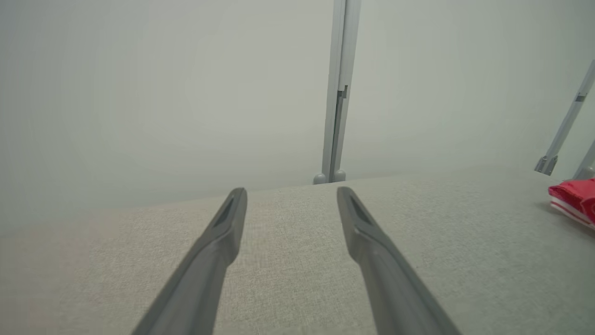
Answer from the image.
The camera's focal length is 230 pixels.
Looking through the camera, the post @ column 337, row 93 is about 65 cm away.
The depth of the surface at column 106, row 151 minus the depth of the surface at column 256, row 236 comes out to 26 cm.
Taking the surface at column 521, row 275 as the reference, the surface at column 213, row 63 is farther away by 29 cm.
The surface at column 235, row 57 appears at a camera distance of 53 cm.
Relative to the camera, the surface at column 349, row 77 sits at a depth of 63 cm.
A straight line from the surface at column 106, row 151 to the post @ column 337, row 93 would be 62 cm long.
